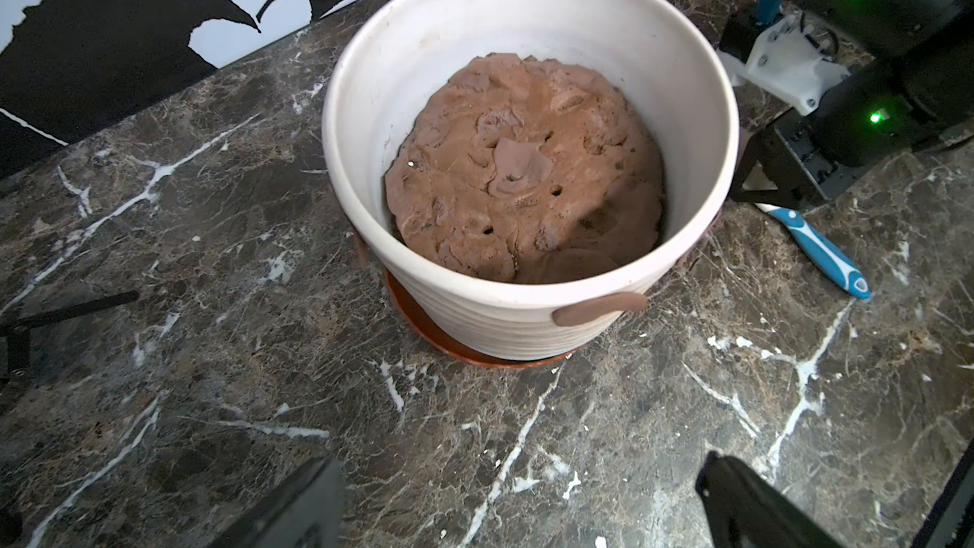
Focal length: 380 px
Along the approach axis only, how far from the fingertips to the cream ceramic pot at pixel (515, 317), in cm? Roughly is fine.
Roughly 7cm.
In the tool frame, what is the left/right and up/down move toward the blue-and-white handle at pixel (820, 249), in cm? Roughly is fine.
Right by 26cm and down by 6cm.
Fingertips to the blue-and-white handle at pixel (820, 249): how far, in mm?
Roughly 358mm.
